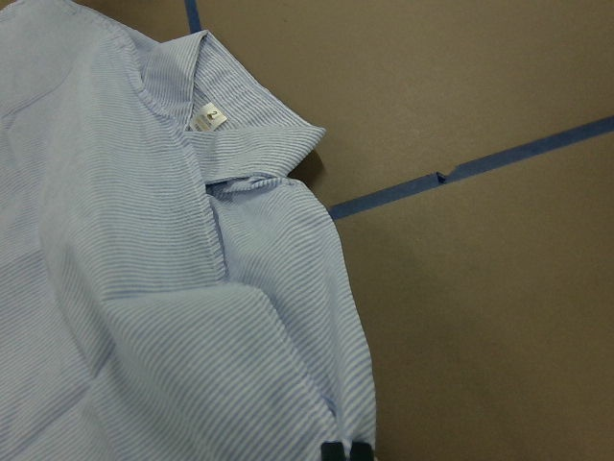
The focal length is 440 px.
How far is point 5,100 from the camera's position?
0.375m

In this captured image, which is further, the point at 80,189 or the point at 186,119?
the point at 186,119

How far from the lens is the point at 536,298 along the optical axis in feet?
0.741

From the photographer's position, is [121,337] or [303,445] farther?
[121,337]

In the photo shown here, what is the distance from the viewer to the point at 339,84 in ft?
1.046

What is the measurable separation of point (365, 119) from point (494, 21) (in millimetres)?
124

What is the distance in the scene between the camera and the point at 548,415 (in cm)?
20.2

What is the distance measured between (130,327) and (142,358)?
1.7 centimetres

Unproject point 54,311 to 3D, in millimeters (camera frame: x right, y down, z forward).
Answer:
(-151, 49, 264)

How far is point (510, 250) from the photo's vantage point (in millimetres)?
239

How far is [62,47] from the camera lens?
38.9 centimetres

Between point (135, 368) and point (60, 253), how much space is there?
99mm

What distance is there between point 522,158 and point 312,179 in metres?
0.127

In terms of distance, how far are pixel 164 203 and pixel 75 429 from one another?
0.131 m

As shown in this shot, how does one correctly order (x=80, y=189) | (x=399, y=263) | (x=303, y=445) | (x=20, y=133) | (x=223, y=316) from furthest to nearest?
(x=20, y=133)
(x=80, y=189)
(x=399, y=263)
(x=223, y=316)
(x=303, y=445)

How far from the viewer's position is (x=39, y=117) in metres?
0.350

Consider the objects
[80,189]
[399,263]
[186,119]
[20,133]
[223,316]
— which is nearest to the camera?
[223,316]

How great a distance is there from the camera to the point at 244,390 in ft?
0.649

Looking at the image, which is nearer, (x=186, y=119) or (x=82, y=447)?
(x=82, y=447)

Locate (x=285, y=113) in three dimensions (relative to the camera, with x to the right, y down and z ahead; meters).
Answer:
(-0.016, -0.080, 0.308)

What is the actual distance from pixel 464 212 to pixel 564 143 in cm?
7.7

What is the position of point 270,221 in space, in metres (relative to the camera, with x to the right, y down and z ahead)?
(-0.021, -0.004, 0.249)

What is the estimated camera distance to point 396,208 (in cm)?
26.2
